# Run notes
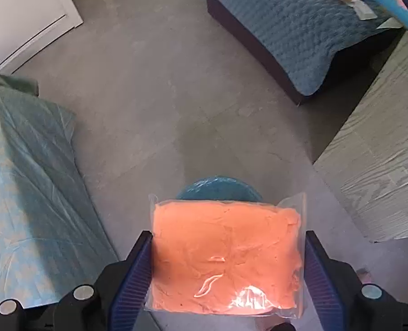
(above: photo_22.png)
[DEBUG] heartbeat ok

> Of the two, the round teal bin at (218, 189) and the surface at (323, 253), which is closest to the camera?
surface at (323, 253)
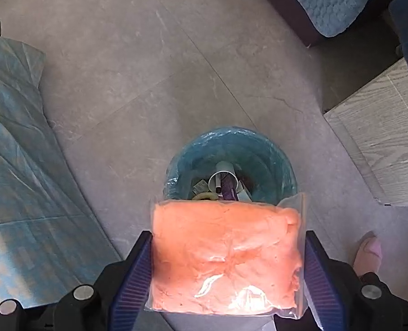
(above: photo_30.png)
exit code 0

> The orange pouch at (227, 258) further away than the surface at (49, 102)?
No
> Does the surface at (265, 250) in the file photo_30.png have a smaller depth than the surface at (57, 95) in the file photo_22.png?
Yes
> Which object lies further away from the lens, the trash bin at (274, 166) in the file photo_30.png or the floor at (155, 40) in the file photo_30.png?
floor
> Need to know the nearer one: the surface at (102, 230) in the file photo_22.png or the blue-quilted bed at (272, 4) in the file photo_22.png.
blue-quilted bed at (272, 4) in the file photo_22.png
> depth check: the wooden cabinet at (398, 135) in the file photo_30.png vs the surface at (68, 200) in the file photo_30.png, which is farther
surface at (68, 200) in the file photo_30.png
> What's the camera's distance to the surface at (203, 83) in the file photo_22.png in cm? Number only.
108.5
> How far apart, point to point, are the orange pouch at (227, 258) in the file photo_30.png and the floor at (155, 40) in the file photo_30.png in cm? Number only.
87.2
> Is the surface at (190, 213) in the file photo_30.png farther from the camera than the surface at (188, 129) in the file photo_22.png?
No
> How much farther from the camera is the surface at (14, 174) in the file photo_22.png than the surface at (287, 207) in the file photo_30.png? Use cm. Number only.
45.5
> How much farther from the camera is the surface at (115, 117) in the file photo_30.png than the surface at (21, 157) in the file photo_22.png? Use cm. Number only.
17.4
